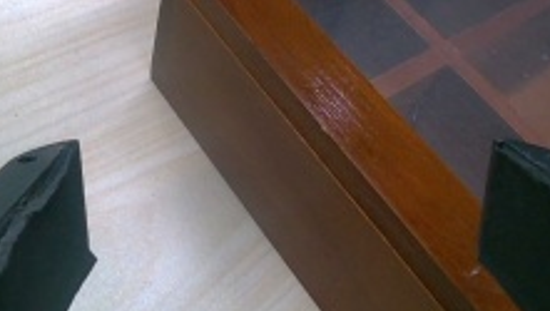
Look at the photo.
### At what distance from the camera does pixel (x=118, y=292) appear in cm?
16.0

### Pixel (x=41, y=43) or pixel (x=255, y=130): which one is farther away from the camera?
pixel (x=41, y=43)

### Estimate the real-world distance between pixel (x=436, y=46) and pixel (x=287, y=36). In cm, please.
5.6

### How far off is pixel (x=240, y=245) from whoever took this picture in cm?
18.0

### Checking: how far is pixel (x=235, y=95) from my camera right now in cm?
16.7

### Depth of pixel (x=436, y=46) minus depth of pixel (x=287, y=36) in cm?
2.7

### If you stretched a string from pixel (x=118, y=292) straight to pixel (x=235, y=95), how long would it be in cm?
6.9

